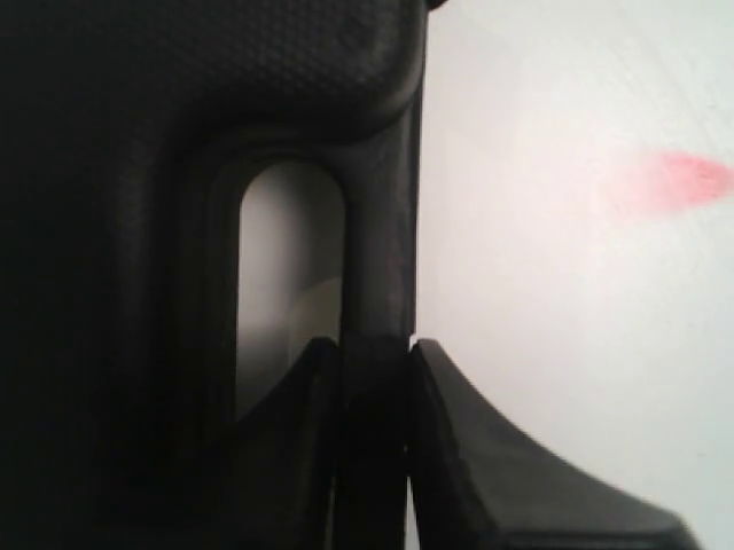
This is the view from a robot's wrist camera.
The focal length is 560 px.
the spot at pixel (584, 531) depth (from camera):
5 cm.
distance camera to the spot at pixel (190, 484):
6 cm.
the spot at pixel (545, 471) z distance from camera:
7 cm.
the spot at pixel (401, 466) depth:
11 cm.
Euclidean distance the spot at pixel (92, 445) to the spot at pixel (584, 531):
7 cm.
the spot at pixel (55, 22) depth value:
8 cm.
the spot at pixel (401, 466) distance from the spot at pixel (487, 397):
4 cm.
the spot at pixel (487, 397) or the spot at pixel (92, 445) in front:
The spot at pixel (92, 445).
